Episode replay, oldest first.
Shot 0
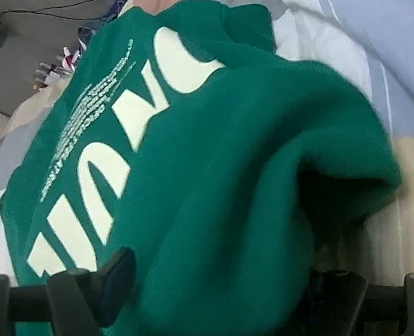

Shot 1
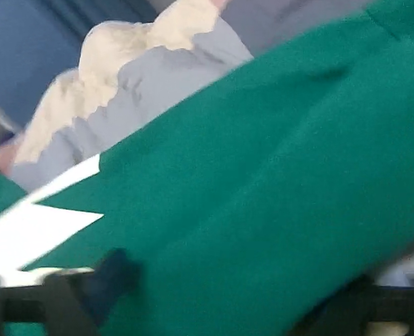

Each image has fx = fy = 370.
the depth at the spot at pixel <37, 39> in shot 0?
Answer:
1.436 meters.
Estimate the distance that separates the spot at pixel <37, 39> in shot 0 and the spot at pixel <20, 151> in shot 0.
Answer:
My estimate is 0.942 meters.
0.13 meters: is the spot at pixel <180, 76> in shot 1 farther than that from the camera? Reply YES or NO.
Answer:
YES
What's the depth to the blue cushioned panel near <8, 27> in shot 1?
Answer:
1.163 meters, roughly.
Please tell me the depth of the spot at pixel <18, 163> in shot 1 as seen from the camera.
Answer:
I'd say 0.543 meters.
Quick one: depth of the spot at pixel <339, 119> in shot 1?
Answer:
Roughly 0.147 meters from the viewpoint.
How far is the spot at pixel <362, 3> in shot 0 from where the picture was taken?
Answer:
0.202 meters, roughly.
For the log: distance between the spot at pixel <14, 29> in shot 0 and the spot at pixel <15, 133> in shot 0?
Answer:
Straight line: 0.858 meters.
